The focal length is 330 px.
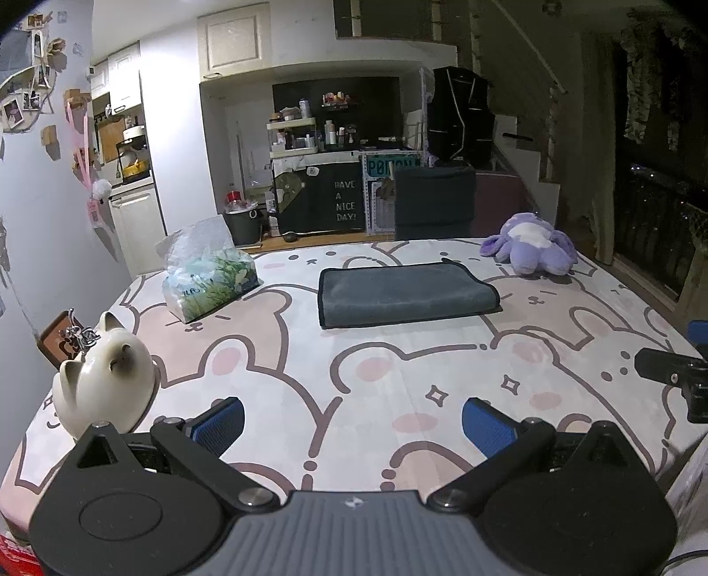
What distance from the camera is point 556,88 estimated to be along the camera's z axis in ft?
5.45

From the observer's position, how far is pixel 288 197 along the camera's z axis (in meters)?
2.16

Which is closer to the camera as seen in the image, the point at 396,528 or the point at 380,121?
the point at 396,528

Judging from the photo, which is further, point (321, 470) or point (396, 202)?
point (396, 202)

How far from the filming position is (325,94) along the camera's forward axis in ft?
6.60

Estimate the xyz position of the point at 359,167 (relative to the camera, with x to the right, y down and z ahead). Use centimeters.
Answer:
(5.1, -105.1, 206.1)

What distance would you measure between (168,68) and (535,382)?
247.6 cm

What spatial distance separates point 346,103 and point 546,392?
2.15 m

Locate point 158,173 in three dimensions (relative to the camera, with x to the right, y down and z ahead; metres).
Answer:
(-1.339, -1.040, 1.827)

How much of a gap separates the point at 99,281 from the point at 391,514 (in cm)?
125.8

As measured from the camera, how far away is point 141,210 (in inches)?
77.37

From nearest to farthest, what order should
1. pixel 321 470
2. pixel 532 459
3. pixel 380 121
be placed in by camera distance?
1. pixel 532 459
2. pixel 321 470
3. pixel 380 121

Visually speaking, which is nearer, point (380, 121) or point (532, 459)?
point (532, 459)

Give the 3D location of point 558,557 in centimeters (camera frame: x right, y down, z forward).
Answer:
(3.4, 3.9, 3.6)

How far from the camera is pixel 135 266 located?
2209 millimetres

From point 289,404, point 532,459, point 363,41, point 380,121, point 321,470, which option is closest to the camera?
point 532,459

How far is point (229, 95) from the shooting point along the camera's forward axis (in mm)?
1947

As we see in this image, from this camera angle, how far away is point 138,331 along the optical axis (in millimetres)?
532

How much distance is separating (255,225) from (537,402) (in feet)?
7.41

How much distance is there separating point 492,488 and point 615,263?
340.4 cm

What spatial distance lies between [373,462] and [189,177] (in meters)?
2.24

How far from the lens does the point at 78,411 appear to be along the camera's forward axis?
27.7cm

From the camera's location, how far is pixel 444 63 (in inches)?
62.38
